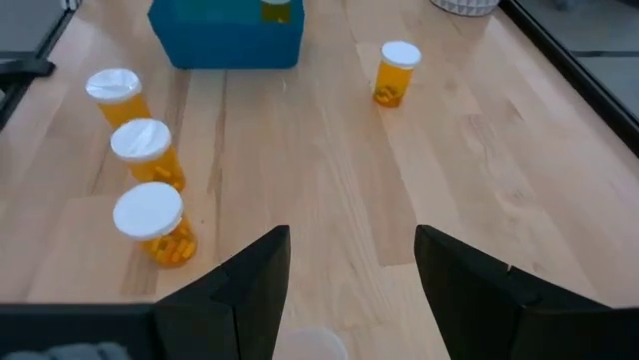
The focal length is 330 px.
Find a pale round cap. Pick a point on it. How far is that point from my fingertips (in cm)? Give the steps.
Where the fingertips would meet: at (352, 237), depth ≈ 10.9 cm
Pale round cap: at (114, 86), depth ≈ 29.7 cm
Forward = object depth − fingertip depth = 29.7 − 10.9 = 18.8 cm
Right of the fingertips ≈ -20.2 cm
Down from the fingertips ≈ -10.7 cm
Straight-line distance = √(forward² + right² + down²) = √(18.8² + (-20.2)² + (-10.7)²) = 29.6 cm
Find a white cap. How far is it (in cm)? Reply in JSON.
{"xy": [147, 210], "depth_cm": 22.5}
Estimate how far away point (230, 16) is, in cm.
48.1
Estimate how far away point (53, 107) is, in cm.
36.6
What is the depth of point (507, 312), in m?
0.06
